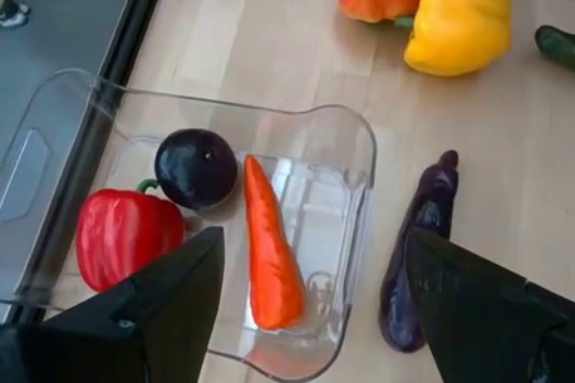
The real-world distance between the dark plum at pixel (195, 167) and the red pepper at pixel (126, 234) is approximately 7.0 cm.
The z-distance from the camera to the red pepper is 29.4 cm.
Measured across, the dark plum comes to 6.9 cm.
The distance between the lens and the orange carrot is 31.5 cm.
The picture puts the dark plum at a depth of 31.5 cm.
